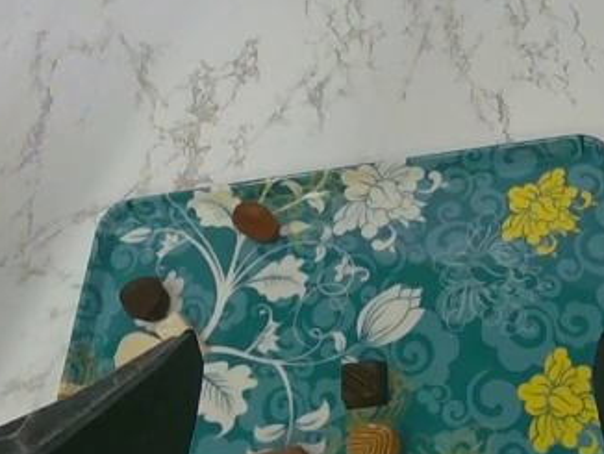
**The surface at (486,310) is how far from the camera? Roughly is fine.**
The surface at (486,310) is at a depth of 17 inches.

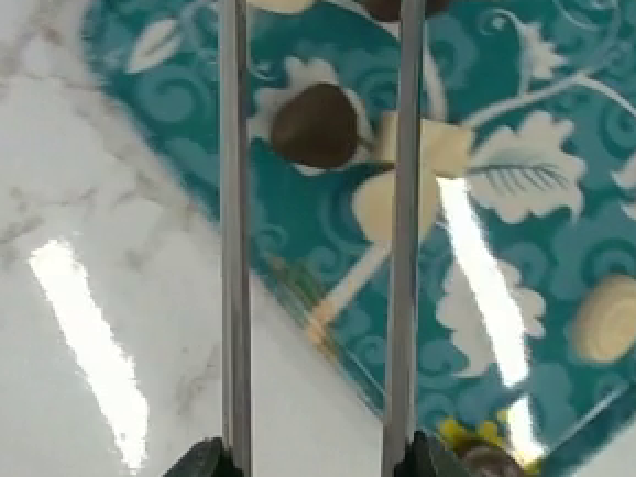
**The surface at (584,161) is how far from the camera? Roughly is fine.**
The surface at (584,161) is at a depth of 14 inches.

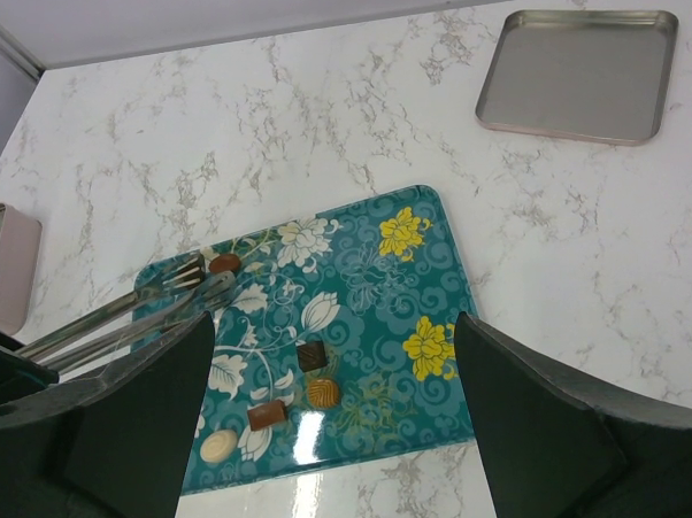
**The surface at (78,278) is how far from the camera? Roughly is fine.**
The surface at (78,278) is at a depth of 23 inches.

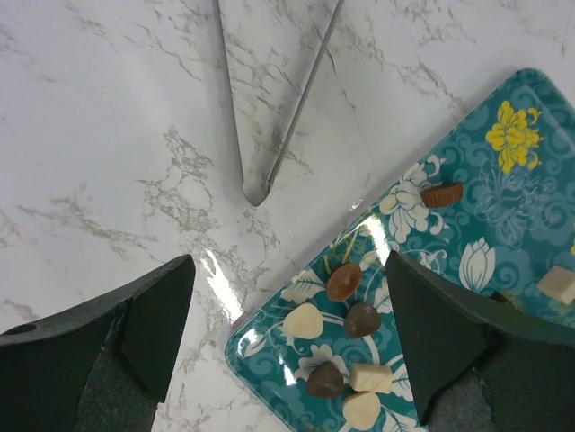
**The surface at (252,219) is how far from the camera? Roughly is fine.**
The surface at (252,219) is at a depth of 12 inches.

